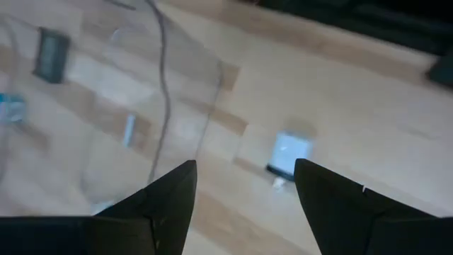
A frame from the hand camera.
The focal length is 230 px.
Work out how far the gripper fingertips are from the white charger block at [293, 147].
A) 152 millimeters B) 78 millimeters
B)
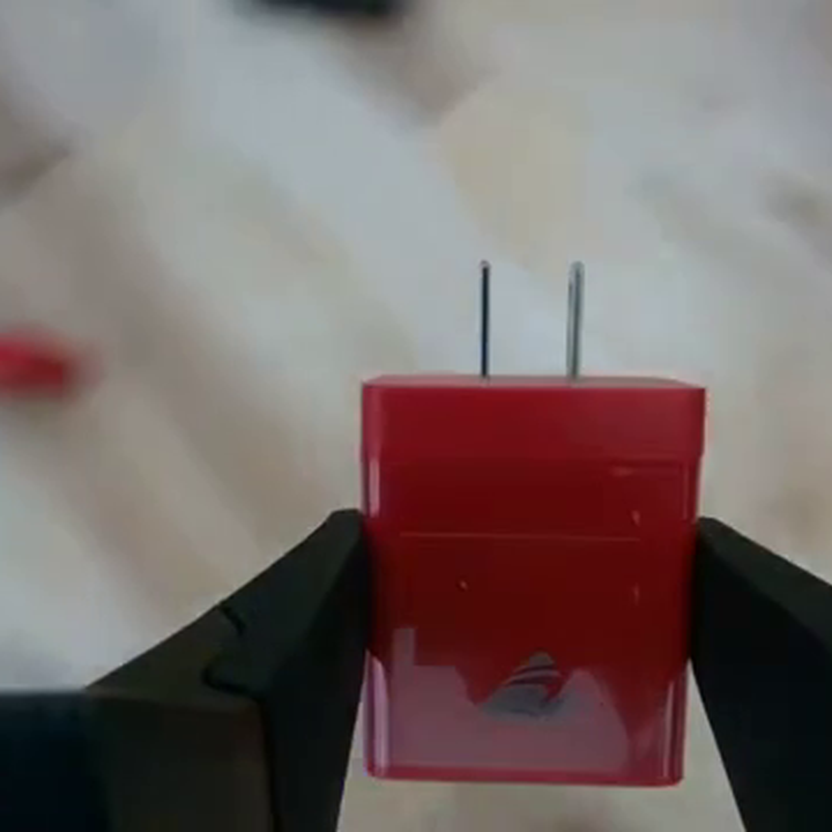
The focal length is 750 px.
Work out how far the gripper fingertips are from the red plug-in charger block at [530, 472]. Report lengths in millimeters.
18 millimeters
